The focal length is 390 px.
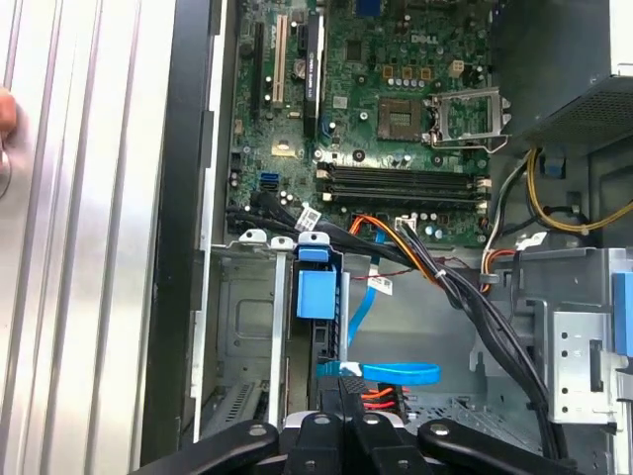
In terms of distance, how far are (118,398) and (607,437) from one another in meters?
0.38

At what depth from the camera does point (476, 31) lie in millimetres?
389

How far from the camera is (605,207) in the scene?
1.191 feet

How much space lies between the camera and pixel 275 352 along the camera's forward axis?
0.22 meters

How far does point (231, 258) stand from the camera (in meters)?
0.38

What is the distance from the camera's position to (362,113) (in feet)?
1.23

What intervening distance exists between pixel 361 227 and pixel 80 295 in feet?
0.89

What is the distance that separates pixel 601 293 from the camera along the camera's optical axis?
0.23 metres

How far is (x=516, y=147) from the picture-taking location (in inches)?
14.43

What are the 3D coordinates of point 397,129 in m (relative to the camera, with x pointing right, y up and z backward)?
(0.079, 0.109, -0.375)

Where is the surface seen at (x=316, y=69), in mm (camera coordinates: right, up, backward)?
(2, 136, -305)

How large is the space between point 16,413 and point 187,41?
365 mm

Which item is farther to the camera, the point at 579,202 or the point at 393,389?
the point at 579,202

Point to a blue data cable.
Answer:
(381,372)

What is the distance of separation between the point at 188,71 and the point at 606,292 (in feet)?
0.87

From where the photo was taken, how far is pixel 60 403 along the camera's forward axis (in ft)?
1.18

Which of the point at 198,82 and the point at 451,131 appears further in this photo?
the point at 451,131
